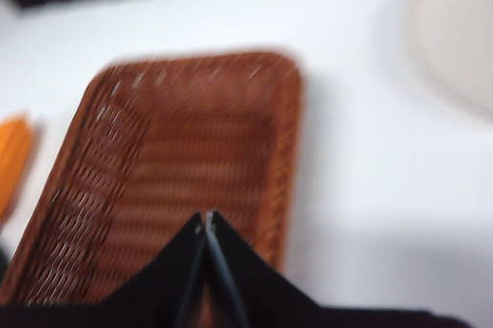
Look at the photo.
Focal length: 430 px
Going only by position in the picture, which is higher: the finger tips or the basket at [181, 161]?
the basket at [181, 161]
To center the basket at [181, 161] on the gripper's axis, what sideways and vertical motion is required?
left by 0.9 in and down by 3.3 in
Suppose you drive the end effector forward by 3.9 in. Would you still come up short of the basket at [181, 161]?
yes
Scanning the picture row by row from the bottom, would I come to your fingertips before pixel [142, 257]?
no
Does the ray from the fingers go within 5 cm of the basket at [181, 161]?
no
